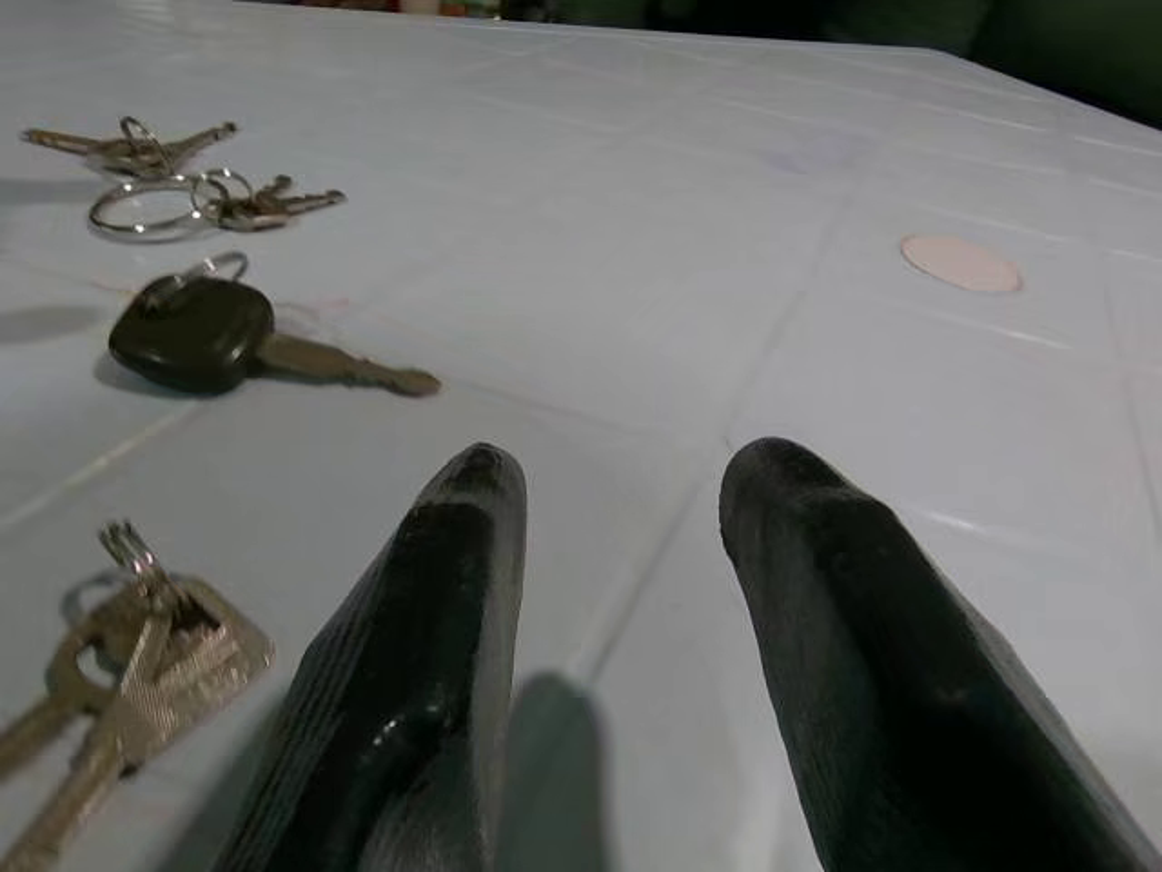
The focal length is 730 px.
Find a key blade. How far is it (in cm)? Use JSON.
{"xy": [296, 355], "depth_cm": 18.2}
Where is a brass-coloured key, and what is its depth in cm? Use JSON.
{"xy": [135, 153], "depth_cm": 25.5}
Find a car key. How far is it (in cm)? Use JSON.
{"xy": [207, 336], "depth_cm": 17.3}
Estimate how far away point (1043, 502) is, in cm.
18.7
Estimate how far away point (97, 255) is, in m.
0.209
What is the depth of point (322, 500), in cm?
15.2
